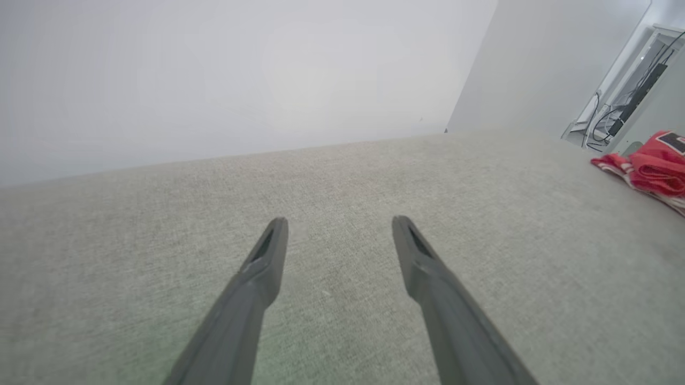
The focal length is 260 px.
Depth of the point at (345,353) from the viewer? 119 mm
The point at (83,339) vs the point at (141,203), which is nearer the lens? the point at (83,339)
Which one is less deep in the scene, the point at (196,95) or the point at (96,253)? the point at (96,253)
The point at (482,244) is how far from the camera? 190 mm
